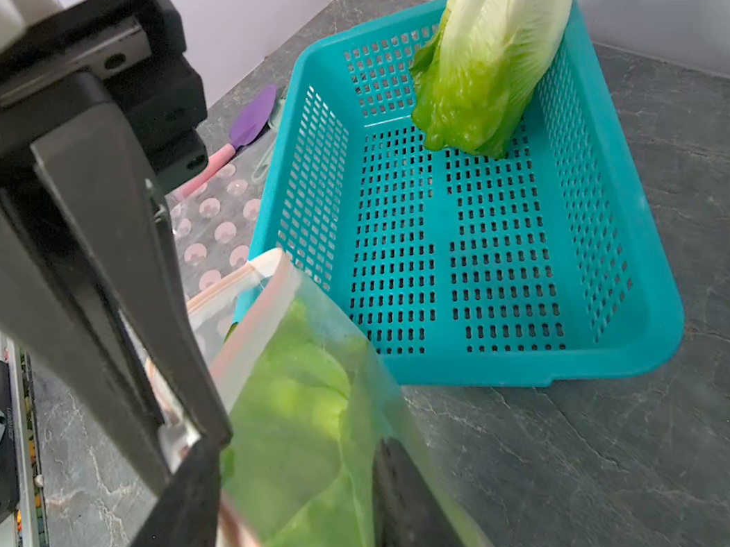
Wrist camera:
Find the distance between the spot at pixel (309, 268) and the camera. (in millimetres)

422 millimetres, roughly.

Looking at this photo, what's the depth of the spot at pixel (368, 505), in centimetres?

13.3 centimetres.

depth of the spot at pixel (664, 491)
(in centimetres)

I'd say 32.2 centimetres.

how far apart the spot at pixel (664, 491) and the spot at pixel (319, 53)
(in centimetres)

Straight line: 43.8 centimetres.

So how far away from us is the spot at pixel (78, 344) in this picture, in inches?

It's roughly 3.6 inches from the lens.

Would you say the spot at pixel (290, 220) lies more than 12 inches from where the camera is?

Yes.

